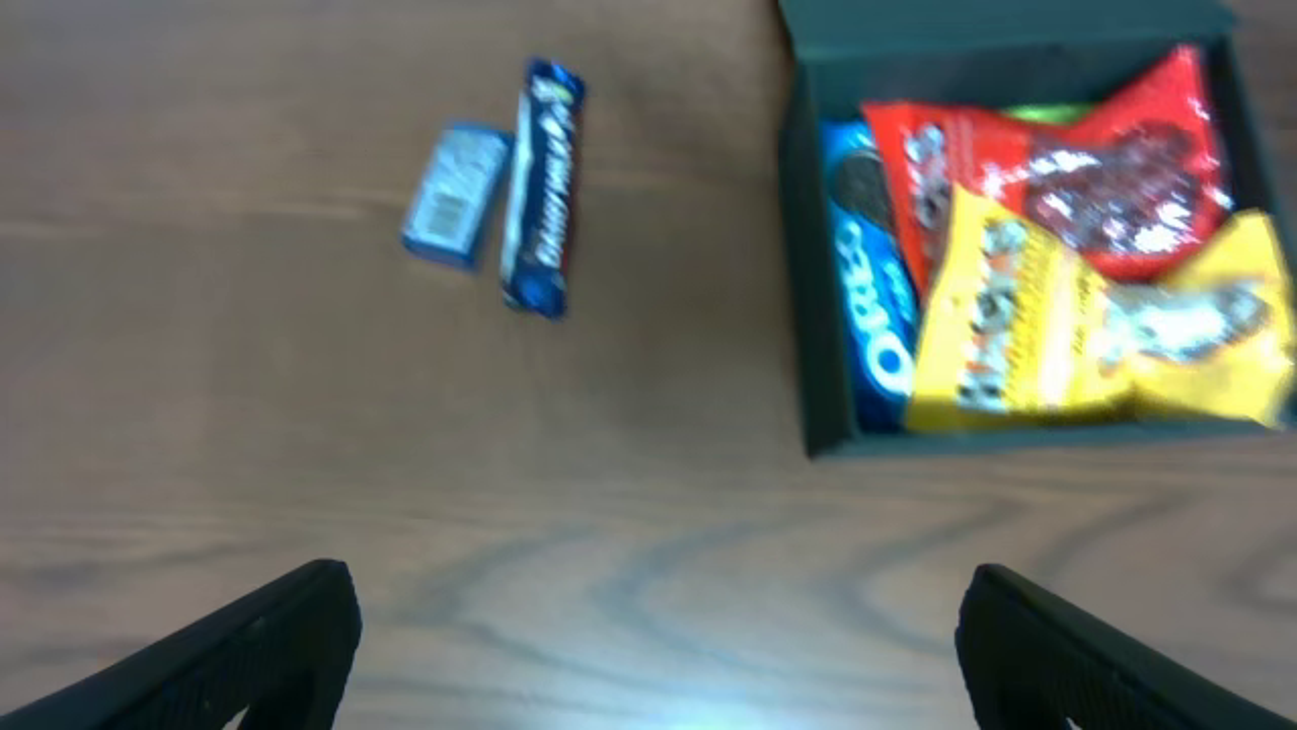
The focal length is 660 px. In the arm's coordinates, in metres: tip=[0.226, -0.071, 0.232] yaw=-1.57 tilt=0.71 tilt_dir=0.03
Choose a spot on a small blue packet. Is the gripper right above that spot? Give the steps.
Small blue packet: pixel (471, 155)
Where the gripper would land: (662, 553)
Error right in the image ≈ -0.107 m
Error up in the image ≈ 0.211 m
Image right, in the arm's axes = (cos(yaw), sin(yaw)) = (cos(-1.57), sin(-1.57)) = (0.001, -1.000)
Image up, in the arm's axes = (-sin(yaw), cos(yaw)) = (1.000, 0.001)
Move = error right × image right + error up × image up = -0.107 × (0.001, -1.000) + 0.211 × (1.000, 0.001) = (0.211, 0.107) m
Target = tip + move = (0.226, -0.071) + (0.211, 0.107) = (0.437, 0.036) m
Distance to move = √(0.211² + 0.107²) = 0.237 m
Lined up (within 0.02 m)? 0.237 ≥ 0.02, so no
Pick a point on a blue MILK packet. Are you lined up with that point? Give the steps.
Blue MILK packet: pixel (538, 222)
Where the gripper would land: (662, 553)
Error right in the image ≈ -0.067 m
Error up in the image ≈ 0.170 m
Image right, in the arm's axes = (cos(yaw), sin(yaw)) = (cos(-1.57), sin(-1.57)) = (0.001, -1.000)
Image up, in the arm's axes = (-sin(yaw), cos(yaw)) = (1.000, 0.001)
Move = error right × image right + error up × image up = -0.067 × (0.001, -1.000) + 0.170 × (1.000, 0.001) = (0.170, 0.067) m
Target = tip + move = (0.226, -0.071) + (0.170, 0.067) = (0.396, -0.004) m
Distance to move = √(0.170² + 0.067²) = 0.183 m
Lined up (within 0.02 m)? 0.183 ≥ 0.02, so no
